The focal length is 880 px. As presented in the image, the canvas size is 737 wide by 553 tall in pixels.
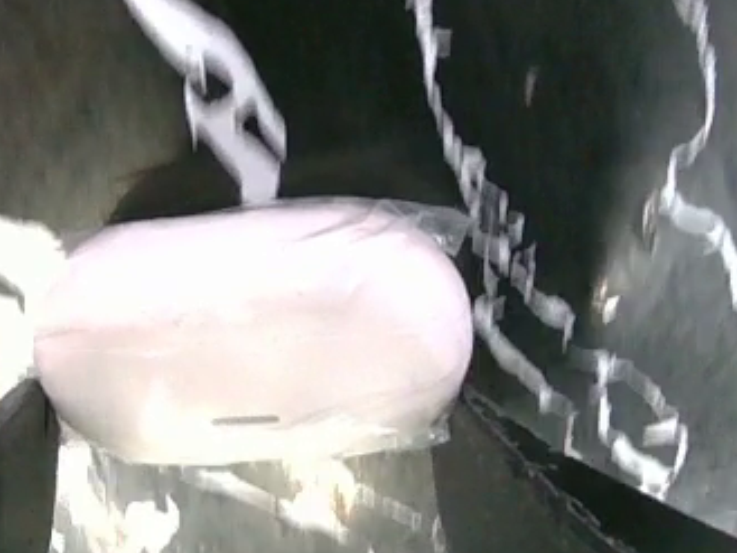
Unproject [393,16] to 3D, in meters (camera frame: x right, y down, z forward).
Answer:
(0.003, -0.038, 0.130)

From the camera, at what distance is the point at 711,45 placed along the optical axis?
12.9 centimetres

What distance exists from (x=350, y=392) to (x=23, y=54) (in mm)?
74

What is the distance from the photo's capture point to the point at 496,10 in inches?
5.06

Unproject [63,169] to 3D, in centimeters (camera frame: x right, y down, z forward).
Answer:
(-5.1, -1.8, 14.2)

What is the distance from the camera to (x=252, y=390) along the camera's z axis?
12.2cm

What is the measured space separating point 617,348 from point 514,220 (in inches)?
1.11

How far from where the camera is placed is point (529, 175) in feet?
0.453

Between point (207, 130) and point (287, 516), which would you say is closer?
point (207, 130)

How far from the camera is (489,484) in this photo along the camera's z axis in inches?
4.56

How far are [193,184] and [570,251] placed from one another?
0.061 metres

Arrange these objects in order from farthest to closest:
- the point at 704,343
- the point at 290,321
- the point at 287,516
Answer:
1. the point at 287,516
2. the point at 704,343
3. the point at 290,321

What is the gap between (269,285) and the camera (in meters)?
0.118

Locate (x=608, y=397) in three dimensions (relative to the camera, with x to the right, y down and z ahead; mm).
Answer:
(40, 20, 152)

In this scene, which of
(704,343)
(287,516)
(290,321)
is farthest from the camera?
(287,516)

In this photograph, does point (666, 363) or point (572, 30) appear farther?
point (666, 363)

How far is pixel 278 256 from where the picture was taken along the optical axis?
11.9 cm

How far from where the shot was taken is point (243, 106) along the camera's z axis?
0.136 m

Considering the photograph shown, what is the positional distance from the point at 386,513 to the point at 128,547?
0.176ft

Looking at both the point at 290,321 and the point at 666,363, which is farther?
the point at 666,363

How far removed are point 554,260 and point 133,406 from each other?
6.9cm

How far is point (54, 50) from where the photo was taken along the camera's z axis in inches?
5.28

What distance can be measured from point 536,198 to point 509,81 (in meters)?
0.019
